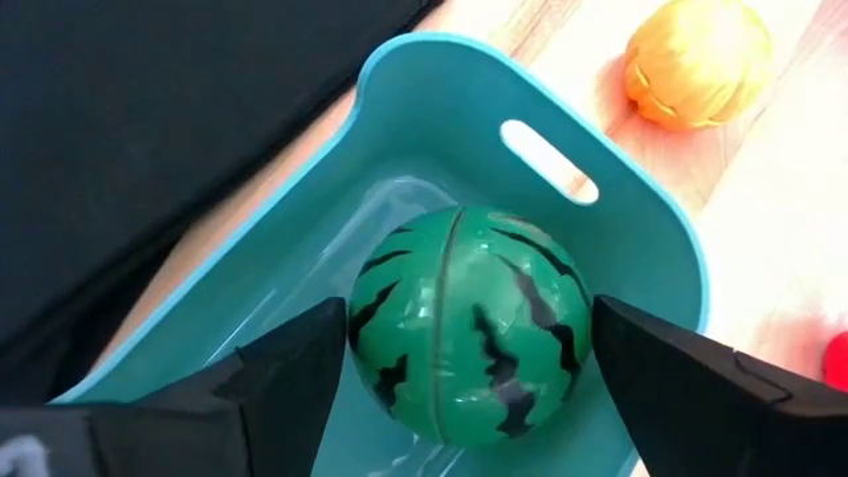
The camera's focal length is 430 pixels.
**Question:** After the wrist spins the camera 180 degrees about its viewing axis, where does the teal container at pixel (623, 219) appear, left or right?
**Answer:** Left.

**Question:** If this image were projected onto a see-through screen, is the teal container at pixel (623, 219) on the right or left for viewers behind the screen?
**Answer:** Left.

